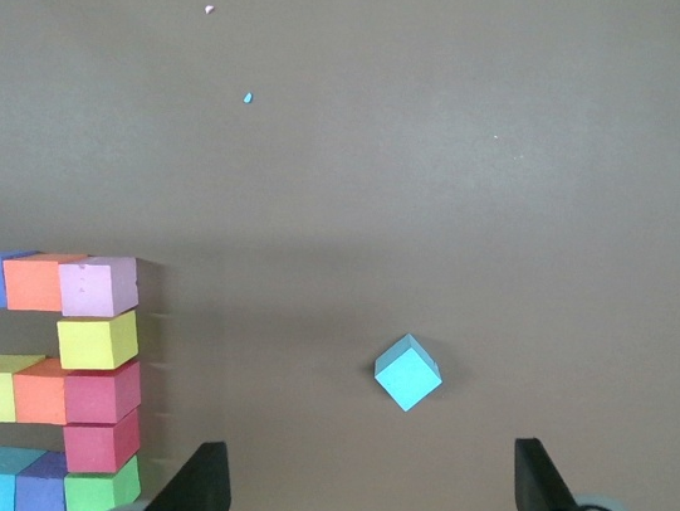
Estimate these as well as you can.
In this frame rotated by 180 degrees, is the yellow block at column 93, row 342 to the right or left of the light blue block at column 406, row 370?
right
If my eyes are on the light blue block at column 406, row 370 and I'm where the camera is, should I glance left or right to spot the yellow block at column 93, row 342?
left
